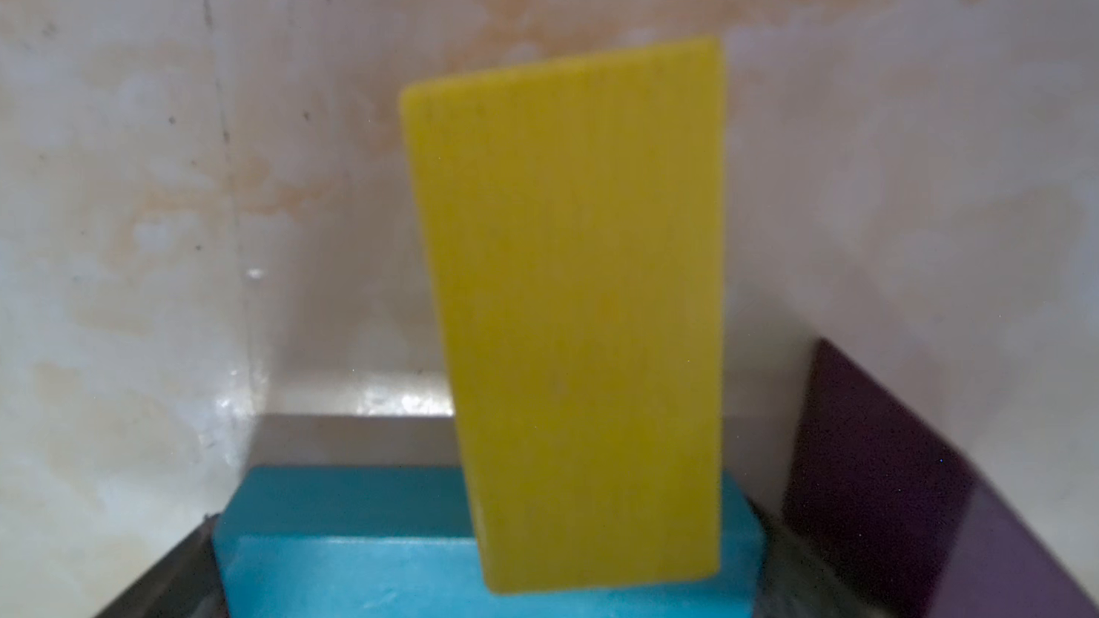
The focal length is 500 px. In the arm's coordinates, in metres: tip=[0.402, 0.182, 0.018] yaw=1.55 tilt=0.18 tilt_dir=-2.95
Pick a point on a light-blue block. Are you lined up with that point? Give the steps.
Light-blue block: at (349, 564)
Going straight down, the gripper lands at: (488, 540)
Offset right in the picture ~ -0.023 m
Offset up in the picture ~ 0.008 m (measured parallel to the ground, though from here the point appears below the landing spot)
Picture right, in the arm's axes = (cos(yaw), sin(yaw)) = (cos(1.55), sin(1.55)) = (0.021, 1.000)
Picture up, in the arm's axes = (-sin(yaw), cos(yaw)) = (-1.000, 0.021)
Move = offset right * picture right + offset up * picture up = -0.023 * (0.021, 1.000) + 0.008 * (-1.000, 0.021) = (-0.008, -0.023) m
Goal = tip + move = (0.402, 0.182) + (-0.008, -0.023) = (0.394, 0.159) m
Length of the move = sqrt((-0.008)**2 + (-0.023)**2) = 0.024 m
Lined up (within 0.02 m)? 0.024 >= 0.02, so no
